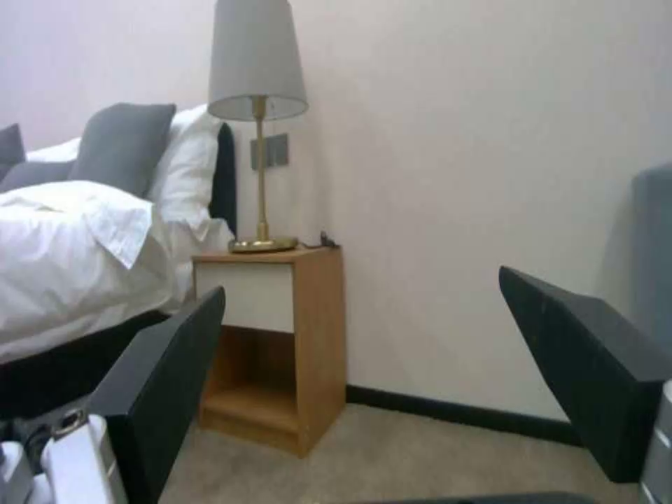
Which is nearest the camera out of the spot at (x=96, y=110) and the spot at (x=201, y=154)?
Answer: spot at (x=201, y=154)
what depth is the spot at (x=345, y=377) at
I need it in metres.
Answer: 1.24
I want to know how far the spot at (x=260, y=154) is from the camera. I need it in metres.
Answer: 1.14
